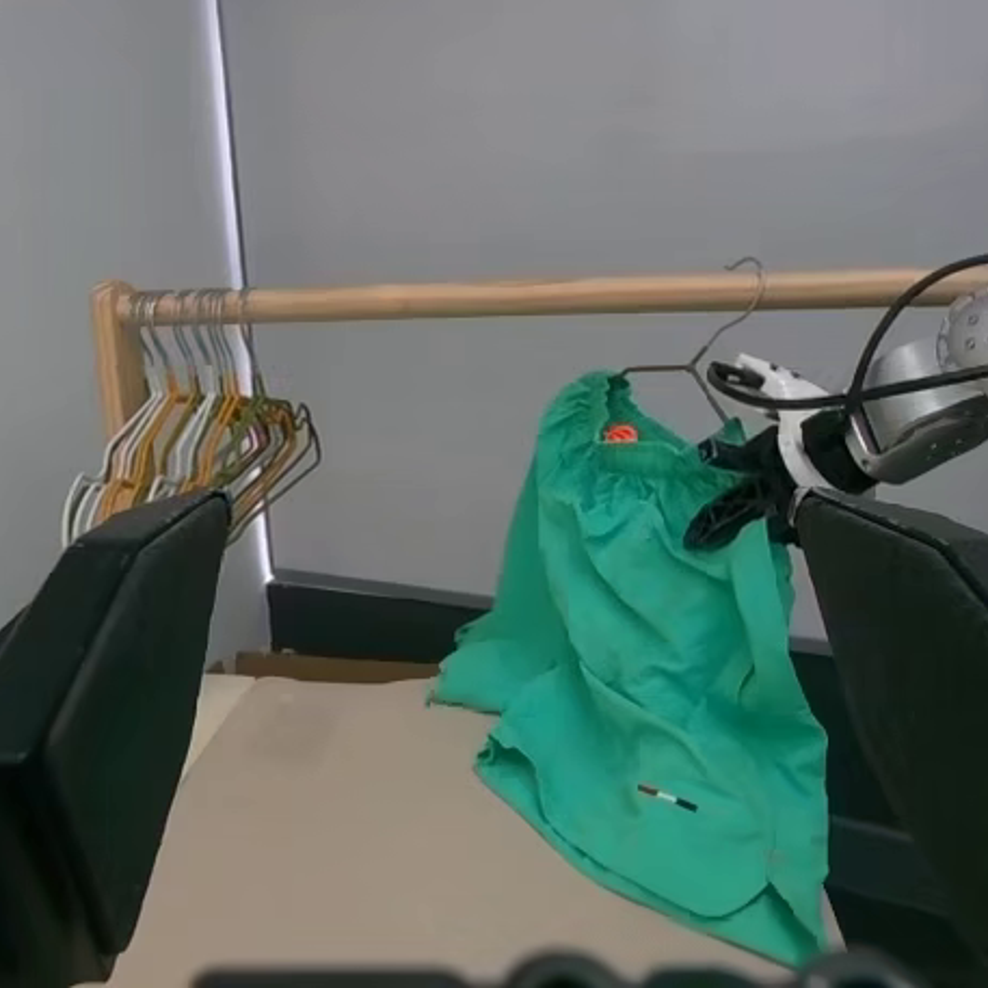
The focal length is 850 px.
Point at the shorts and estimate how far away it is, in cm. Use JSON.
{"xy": [647, 641], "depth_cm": 55.1}
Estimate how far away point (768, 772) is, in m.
0.491
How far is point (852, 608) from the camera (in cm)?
9.3
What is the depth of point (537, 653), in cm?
65.4
